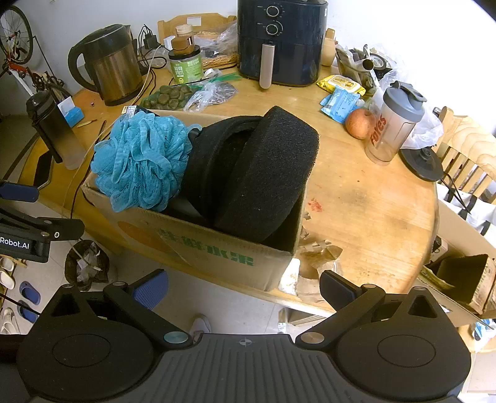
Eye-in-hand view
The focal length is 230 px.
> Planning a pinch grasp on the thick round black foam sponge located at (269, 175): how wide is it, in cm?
That'd be about 5.2 cm.
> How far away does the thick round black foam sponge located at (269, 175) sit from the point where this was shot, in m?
I'd say 0.161 m.
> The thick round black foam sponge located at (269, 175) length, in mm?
It comes to about 109 mm.
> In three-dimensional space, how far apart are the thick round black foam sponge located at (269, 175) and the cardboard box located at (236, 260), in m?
Just about 0.116 m.
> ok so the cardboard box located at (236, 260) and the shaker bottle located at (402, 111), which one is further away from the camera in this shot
My answer is the shaker bottle.
